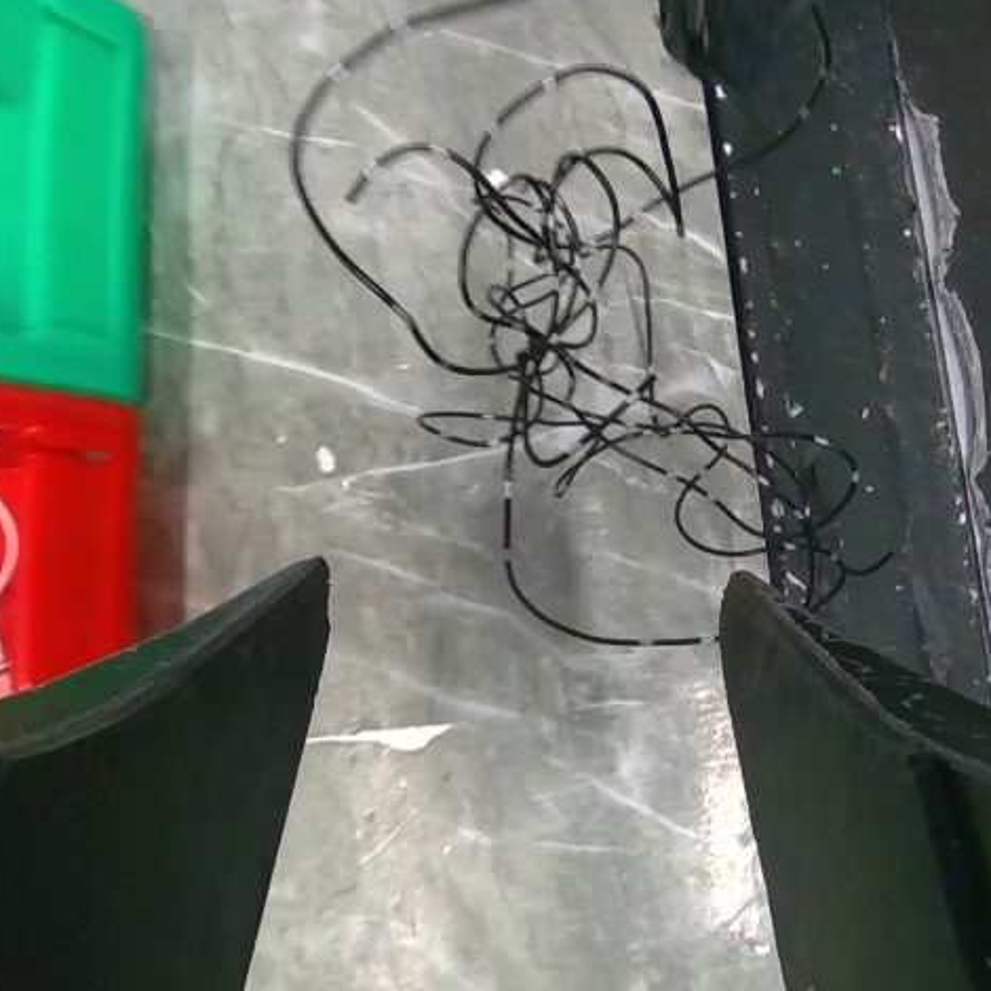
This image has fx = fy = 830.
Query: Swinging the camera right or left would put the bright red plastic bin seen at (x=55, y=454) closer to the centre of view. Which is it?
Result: Left
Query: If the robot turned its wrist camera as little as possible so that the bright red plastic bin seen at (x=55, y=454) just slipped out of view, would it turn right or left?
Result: Right
